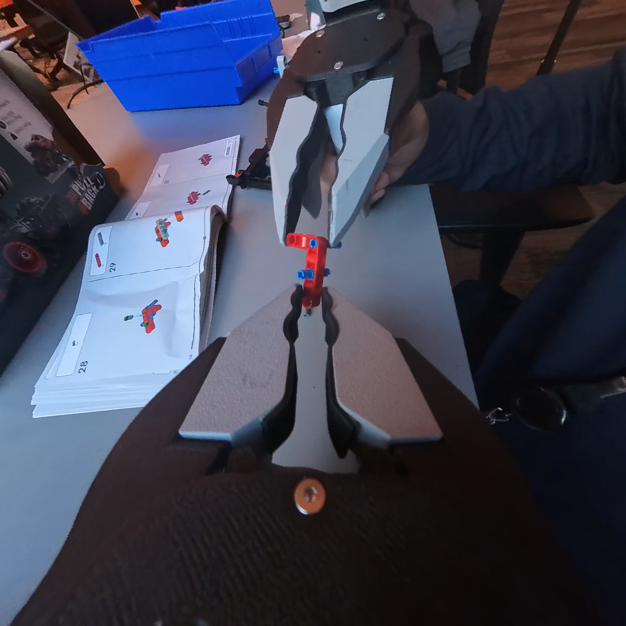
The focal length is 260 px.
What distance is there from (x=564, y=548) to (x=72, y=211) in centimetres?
50.9

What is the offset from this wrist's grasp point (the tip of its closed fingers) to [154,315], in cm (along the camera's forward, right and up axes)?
(6.5, -13.1, -1.7)

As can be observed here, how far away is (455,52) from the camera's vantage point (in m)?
0.772

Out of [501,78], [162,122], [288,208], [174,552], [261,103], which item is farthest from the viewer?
[501,78]

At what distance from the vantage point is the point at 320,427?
0.530 feet

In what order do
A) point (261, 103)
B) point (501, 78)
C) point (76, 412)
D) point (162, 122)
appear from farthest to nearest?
1. point (501, 78)
2. point (162, 122)
3. point (261, 103)
4. point (76, 412)

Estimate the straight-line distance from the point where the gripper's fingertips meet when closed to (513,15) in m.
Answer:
4.425

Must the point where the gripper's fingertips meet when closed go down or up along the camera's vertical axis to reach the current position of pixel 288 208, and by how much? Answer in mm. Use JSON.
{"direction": "up", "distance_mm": 44}

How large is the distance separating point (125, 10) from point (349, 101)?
3.541 m

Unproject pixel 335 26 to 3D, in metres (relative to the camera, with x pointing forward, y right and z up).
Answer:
(0.172, 0.015, 0.188)

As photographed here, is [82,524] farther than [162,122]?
No

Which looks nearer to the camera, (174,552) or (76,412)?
(174,552)

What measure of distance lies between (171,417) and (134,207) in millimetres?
351

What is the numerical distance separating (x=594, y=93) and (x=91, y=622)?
42.5cm

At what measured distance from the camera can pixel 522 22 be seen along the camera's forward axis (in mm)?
2523

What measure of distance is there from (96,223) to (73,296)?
0.107 meters

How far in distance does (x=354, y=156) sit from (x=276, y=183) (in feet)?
0.152

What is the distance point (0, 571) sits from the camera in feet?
0.475

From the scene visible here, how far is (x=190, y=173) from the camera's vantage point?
35.5 cm

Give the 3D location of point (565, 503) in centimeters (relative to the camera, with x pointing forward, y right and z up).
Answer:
(16.9, 16.3, -12.3)

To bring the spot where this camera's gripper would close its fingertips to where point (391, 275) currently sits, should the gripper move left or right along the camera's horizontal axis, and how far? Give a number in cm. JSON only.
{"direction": "right", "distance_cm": 6.5}

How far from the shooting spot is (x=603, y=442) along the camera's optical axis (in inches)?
6.13

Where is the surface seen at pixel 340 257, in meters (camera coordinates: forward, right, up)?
(0.235, 0.024, 0.049)

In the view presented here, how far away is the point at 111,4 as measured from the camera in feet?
7.054

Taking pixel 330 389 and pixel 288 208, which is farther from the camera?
pixel 288 208

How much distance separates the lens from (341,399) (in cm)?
7.3

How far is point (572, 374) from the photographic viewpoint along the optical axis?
0.571 feet
